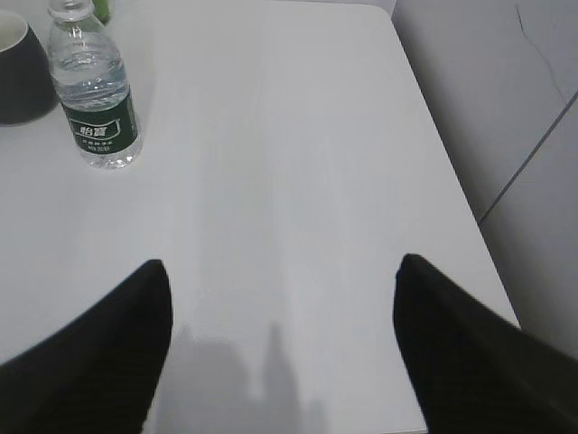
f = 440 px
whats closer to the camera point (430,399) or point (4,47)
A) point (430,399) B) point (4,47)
A
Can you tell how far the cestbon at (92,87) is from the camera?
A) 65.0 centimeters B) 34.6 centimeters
B
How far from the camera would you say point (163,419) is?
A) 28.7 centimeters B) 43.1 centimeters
A
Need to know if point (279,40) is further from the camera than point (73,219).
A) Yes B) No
A
